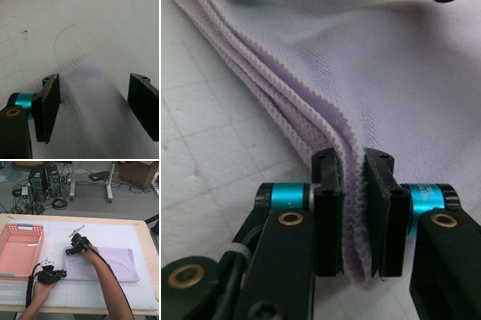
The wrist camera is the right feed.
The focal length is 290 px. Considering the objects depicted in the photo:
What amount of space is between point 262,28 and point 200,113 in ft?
0.157

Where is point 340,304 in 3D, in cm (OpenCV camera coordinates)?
(0.7, 4.9, 9.7)

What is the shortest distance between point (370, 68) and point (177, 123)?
0.349 feet

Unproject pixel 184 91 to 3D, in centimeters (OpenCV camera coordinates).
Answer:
(-5.6, -2.8, 11.8)

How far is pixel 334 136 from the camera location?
0.318 feet

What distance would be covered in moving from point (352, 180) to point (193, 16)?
107 millimetres

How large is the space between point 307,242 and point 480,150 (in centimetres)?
14.8

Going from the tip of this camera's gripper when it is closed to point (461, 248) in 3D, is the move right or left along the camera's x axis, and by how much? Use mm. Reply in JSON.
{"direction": "right", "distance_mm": 20}

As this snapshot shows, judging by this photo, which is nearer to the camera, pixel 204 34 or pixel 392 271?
pixel 392 271

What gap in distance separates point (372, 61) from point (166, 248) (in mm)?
139

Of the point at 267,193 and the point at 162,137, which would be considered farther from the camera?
the point at 162,137

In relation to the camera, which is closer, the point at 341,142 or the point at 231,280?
the point at 231,280

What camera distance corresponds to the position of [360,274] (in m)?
0.090

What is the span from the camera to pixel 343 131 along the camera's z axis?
0.325ft

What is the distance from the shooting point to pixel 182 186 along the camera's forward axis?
9.8cm

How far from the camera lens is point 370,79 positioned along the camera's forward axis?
0.160 meters

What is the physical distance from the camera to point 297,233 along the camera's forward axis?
65mm

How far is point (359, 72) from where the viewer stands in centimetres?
15.7

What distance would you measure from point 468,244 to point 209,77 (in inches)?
4.58

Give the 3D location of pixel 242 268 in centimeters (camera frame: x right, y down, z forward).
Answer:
(-1.7, 2.4, 6.3)

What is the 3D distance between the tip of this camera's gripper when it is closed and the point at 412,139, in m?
0.054

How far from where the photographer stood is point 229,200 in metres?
0.101

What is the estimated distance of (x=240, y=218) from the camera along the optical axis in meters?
0.099

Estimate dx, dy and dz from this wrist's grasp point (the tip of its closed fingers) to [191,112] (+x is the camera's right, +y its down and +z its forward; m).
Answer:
(-0.061, -0.026, 0.000)

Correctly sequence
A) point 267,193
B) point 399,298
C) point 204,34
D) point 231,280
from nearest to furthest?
point 231,280
point 267,193
point 399,298
point 204,34

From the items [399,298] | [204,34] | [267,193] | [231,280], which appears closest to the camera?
[231,280]

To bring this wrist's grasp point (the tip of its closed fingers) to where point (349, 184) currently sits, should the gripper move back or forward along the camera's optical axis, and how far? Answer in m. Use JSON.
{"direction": "back", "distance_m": 0.018}
